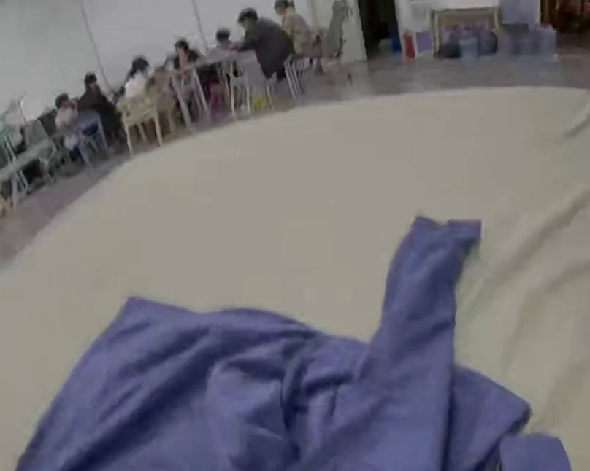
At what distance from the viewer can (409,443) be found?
9.19 inches

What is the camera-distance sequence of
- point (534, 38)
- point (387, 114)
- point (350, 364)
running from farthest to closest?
point (534, 38) > point (387, 114) > point (350, 364)

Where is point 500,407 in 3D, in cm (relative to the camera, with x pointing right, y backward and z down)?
(13.9, -24.1, 11.5)

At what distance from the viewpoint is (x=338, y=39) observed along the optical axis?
5.073 meters

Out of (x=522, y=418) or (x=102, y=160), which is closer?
(x=522, y=418)

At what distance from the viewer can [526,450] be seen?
0.201m

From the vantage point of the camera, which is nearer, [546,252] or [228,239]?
[546,252]

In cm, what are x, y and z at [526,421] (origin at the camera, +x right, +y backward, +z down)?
(15.6, -22.9, 12.3)

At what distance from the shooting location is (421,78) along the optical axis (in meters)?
4.525

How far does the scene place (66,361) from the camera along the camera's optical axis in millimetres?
515

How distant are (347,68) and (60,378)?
6369 millimetres

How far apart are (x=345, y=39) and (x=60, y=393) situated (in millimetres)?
7030

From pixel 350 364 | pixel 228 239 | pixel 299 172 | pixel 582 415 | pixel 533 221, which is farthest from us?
pixel 299 172

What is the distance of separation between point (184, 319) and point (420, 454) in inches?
12.44

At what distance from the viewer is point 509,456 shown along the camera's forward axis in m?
0.202

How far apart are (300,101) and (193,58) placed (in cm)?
274.2

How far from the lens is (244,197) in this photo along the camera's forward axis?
2.568 ft

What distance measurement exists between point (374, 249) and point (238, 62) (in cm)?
481.8

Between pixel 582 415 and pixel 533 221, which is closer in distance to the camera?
pixel 582 415

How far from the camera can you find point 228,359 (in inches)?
14.76

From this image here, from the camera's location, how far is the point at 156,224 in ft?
2.733

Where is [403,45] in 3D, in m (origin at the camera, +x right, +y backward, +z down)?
(1.482, -6.227, -3.113)

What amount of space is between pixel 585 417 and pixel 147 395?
38.1cm
